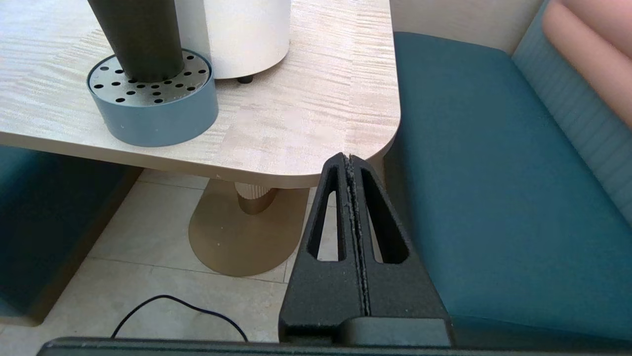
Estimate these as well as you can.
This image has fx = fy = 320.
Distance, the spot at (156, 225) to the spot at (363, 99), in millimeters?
938 millimeters
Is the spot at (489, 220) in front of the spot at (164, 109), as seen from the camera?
No
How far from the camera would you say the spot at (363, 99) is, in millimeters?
422 millimeters
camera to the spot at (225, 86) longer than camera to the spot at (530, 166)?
No
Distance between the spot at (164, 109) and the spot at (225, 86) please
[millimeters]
124 millimeters
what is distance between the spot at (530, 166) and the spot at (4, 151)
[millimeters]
1266 millimeters
